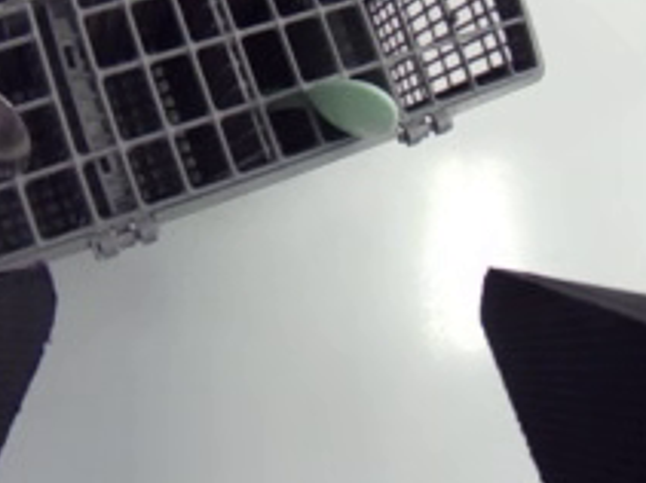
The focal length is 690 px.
Which sits further from the lens, the pale green utensil @ (x=350, y=105) or the surface at (x=221, y=288)? the surface at (x=221, y=288)
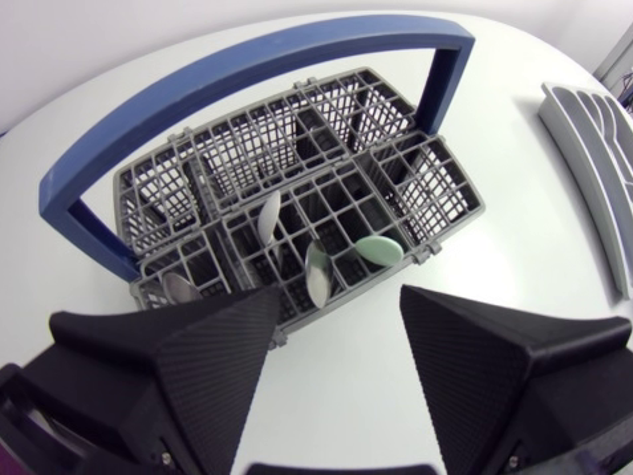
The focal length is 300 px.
Which sits further from the lens, the surface at (x=422, y=426) or the basket @ (x=313, y=197)? the surface at (x=422, y=426)
